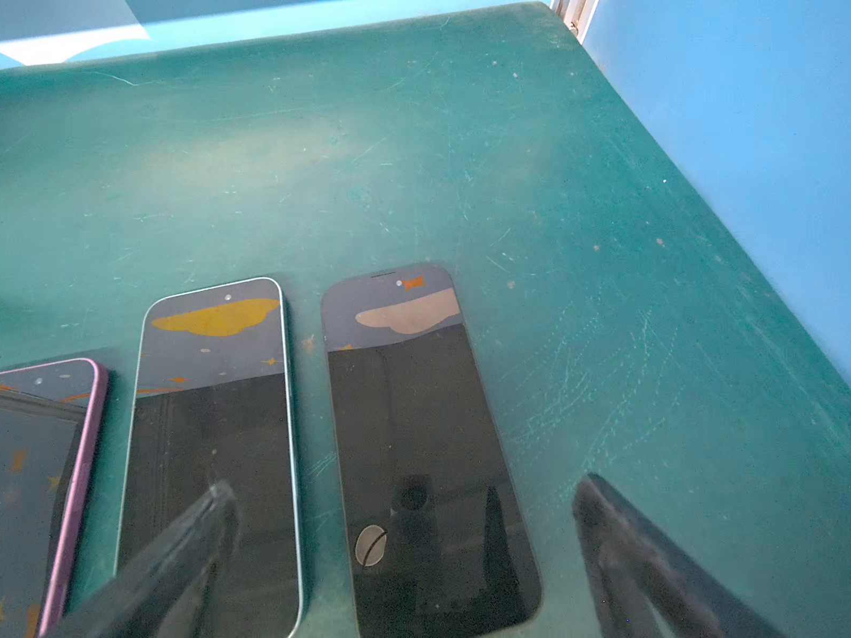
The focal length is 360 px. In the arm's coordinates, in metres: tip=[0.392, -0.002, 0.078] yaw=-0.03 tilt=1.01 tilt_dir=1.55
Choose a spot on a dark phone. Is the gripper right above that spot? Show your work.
Dark phone: at (417, 431)
Spot straight below the gripper: (397, 507)
Offset right in the picture ≈ 0.009 m
Offset up in the picture ≈ 0.027 m
Picture right, in the arm's axes = (cos(yaw), sin(yaw)) = (cos(-0.03), sin(-0.03)) = (1.000, -0.030)
Picture up, in the arm's axes = (-sin(yaw), cos(yaw)) = (0.030, 1.000)
Move = offset right × picture right + offset up × picture up = 0.009 × (1.000, -0.030) + 0.027 × (0.030, 1.000) = (0.010, 0.027) m
New position = tip + move = (0.392, -0.002) + (0.010, 0.027) = (0.402, 0.025) m
Length of the move = √(0.010² + 0.027²) = 0.029 m
Lined up (within 0.02 m)? 0.029 ≥ 0.02, so no
